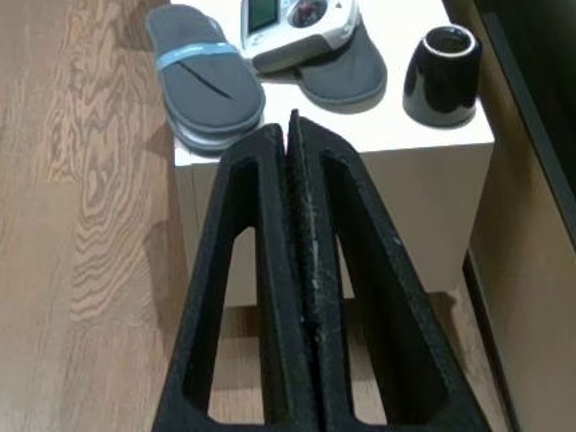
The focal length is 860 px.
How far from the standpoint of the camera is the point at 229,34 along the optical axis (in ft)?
3.751

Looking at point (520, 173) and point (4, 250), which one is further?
point (4, 250)

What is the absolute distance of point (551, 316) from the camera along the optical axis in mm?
1080

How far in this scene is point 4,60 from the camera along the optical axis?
1.725 m

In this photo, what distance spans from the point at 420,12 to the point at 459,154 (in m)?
0.250

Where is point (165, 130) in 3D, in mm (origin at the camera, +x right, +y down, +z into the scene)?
(-236, -166, 1608)

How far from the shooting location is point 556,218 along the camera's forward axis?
1.040 metres

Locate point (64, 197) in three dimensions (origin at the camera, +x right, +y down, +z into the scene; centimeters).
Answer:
(-39.8, -3.7, 149.6)

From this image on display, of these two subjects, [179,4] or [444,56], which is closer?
[444,56]

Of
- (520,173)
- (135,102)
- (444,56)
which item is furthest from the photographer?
(135,102)

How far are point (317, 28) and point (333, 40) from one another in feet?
0.084

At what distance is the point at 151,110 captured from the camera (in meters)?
1.645

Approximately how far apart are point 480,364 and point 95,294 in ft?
1.966

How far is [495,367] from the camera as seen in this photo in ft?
4.248

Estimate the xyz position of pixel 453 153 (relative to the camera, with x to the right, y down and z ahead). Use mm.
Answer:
(196, -79, 1058)

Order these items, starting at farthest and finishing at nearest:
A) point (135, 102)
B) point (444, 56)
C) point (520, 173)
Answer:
point (135, 102) > point (520, 173) > point (444, 56)

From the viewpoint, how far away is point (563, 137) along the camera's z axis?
1.026m

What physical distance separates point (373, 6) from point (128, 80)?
65.4cm

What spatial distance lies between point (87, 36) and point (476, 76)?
1005mm

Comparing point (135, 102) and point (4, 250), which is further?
point (135, 102)

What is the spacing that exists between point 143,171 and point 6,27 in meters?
0.541

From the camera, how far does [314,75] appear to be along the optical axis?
3.514 ft

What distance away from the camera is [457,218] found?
1.153 m
